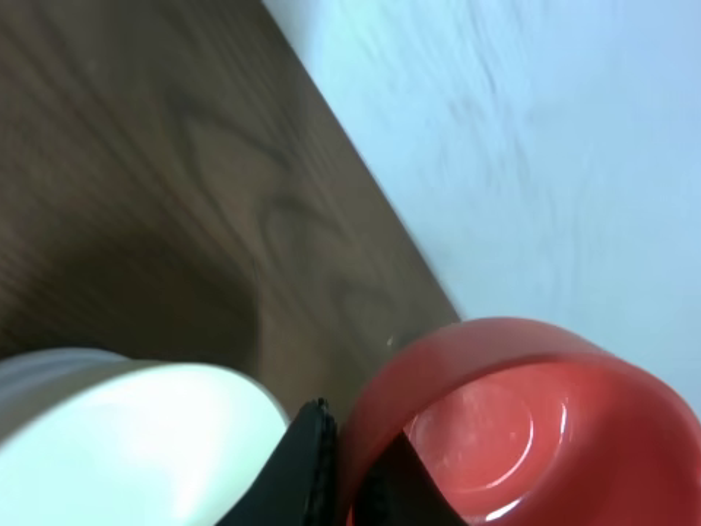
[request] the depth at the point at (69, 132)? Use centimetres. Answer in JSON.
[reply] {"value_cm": 24.5}
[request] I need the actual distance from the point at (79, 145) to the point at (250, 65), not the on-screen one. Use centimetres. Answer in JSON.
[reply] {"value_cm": 13.0}
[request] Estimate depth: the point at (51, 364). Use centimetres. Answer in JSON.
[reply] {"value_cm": 22.9}
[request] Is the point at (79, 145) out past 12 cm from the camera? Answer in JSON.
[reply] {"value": true}
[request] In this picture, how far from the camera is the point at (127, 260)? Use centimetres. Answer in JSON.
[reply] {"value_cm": 27.5}
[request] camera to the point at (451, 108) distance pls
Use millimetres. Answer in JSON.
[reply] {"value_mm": 335}
